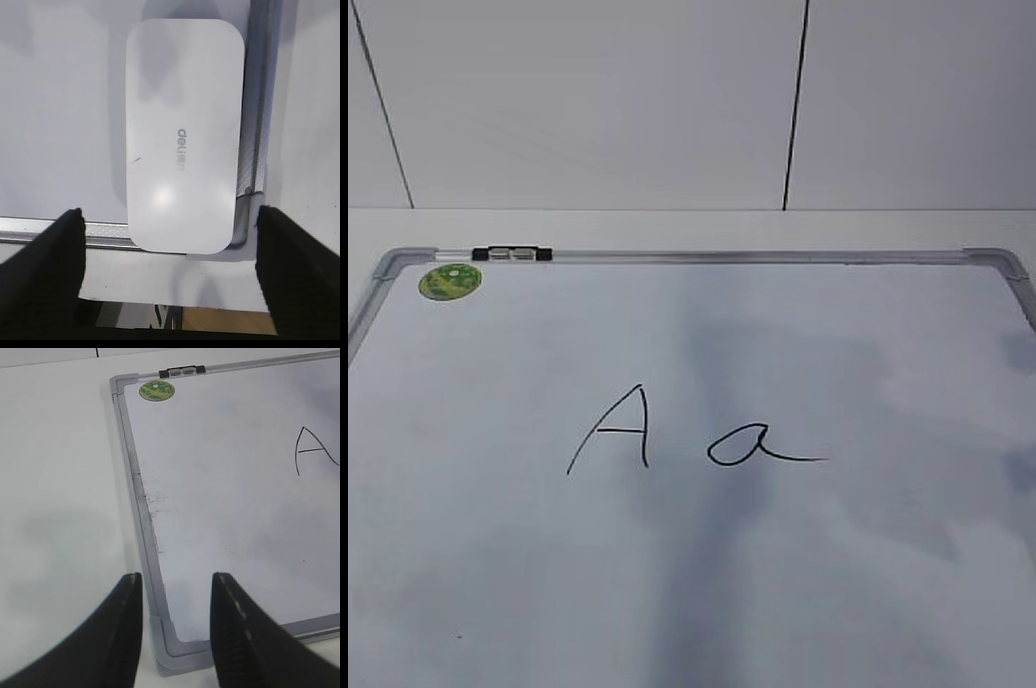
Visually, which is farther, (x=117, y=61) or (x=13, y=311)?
(x=117, y=61)

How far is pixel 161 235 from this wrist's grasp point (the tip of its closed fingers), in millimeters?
85

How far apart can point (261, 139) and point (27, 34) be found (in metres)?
0.157

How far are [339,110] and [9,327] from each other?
214 mm

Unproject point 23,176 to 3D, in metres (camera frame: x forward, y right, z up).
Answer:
(0.237, -0.099, -0.004)

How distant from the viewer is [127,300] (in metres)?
0.266

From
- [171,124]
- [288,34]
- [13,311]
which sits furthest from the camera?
[288,34]

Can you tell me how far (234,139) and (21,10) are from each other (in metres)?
0.149

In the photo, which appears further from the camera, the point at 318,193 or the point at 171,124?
the point at 318,193

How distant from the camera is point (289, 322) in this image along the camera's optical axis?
97 mm

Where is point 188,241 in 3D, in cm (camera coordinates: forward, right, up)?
(20.6, 1.1, -4.2)

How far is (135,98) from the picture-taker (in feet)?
0.599

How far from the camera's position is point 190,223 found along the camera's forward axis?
201 mm

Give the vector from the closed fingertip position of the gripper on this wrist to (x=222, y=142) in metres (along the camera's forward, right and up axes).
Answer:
(0.062, 0.028, 0.035)

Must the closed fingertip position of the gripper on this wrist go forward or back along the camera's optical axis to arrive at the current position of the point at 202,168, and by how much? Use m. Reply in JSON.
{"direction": "forward", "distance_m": 0.066}

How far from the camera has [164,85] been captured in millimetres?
180

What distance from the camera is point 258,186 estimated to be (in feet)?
0.712

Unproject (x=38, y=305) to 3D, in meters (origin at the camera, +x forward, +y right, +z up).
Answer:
(0.085, -0.031, -0.032)

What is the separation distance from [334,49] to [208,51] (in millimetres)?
87

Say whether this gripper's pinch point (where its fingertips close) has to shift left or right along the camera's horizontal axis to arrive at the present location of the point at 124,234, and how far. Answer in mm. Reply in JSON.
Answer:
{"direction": "left", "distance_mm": 30}

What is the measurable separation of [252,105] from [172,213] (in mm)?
81

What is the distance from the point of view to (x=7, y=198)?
24.2cm

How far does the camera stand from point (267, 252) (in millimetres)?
110

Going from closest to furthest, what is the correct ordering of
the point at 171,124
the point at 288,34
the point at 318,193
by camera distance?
the point at 171,124
the point at 288,34
the point at 318,193

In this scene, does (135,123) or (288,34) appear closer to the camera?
(135,123)

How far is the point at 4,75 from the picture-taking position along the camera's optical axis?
22.0 centimetres

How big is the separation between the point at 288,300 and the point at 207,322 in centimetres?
20.4
